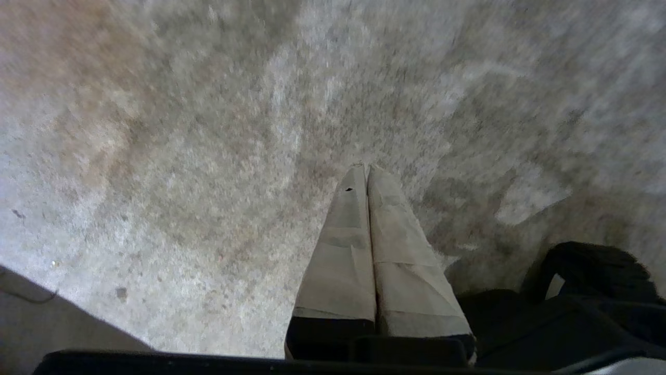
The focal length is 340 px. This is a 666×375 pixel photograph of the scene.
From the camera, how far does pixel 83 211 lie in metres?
0.500

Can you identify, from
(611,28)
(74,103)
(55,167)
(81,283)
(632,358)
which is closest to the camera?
(632,358)

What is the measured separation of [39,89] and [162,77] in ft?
0.555

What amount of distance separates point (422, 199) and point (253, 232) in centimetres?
24.8

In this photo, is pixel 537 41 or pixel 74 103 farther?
pixel 74 103

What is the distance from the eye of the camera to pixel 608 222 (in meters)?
0.470

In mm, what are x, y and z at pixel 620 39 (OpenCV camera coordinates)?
(342, -180, 397)

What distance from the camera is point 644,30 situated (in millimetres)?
393

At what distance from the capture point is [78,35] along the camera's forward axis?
0.421m

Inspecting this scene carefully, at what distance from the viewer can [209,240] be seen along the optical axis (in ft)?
1.652

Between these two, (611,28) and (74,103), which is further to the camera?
(74,103)

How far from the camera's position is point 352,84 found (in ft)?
1.398

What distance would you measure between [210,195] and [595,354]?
0.454 m

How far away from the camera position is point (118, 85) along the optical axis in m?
0.438

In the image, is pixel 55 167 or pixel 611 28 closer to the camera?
pixel 611 28

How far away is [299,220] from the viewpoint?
487 mm

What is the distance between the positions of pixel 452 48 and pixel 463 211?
0.708 feet

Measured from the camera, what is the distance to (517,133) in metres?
0.436

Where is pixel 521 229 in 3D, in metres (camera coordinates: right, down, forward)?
(0.269, 0.054, 0.479)

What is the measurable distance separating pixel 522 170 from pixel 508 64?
0.459 ft

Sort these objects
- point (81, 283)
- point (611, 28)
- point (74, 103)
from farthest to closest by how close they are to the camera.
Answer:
point (81, 283)
point (74, 103)
point (611, 28)

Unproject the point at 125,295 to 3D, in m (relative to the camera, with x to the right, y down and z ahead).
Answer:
(-0.335, 0.167, 0.543)

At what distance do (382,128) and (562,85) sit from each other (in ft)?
0.748
